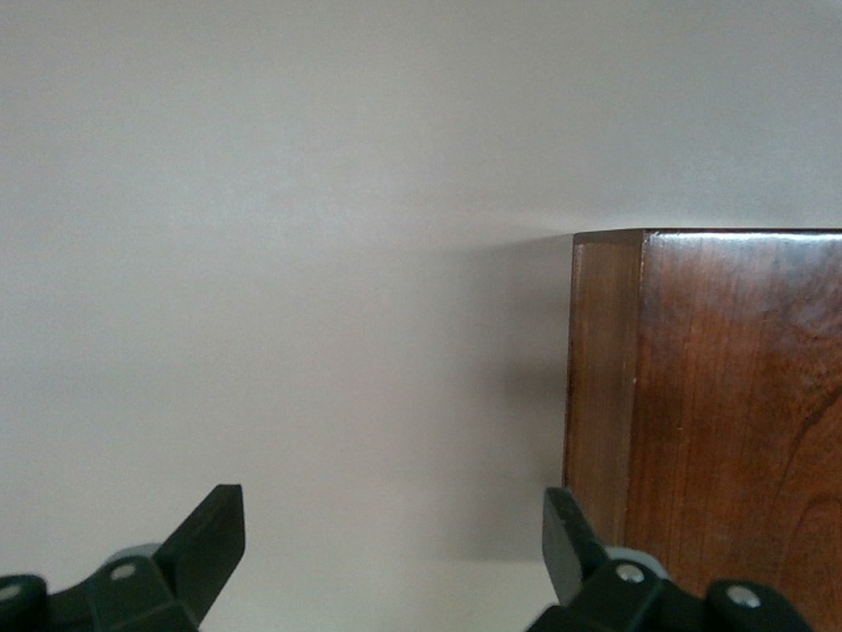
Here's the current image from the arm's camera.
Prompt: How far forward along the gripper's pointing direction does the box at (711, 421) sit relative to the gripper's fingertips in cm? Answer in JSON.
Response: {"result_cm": 22.3}

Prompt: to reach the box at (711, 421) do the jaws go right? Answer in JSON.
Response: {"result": true}

